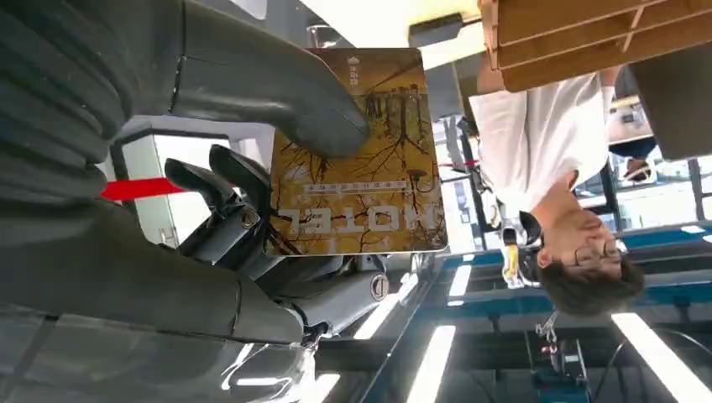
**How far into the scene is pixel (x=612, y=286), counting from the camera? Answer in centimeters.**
Looks like 87.5 centimeters.

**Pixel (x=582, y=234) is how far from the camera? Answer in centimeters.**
Pixel (x=582, y=234) sits about 87.9 centimeters away.

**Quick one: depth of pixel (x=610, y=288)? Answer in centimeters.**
I'd say 87.4 centimeters.

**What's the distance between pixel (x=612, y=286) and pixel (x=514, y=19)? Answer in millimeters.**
Estimated: 846 millimeters.

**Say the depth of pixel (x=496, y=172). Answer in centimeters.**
The depth is 90.1 centimeters.

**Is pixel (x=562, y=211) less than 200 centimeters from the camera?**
yes

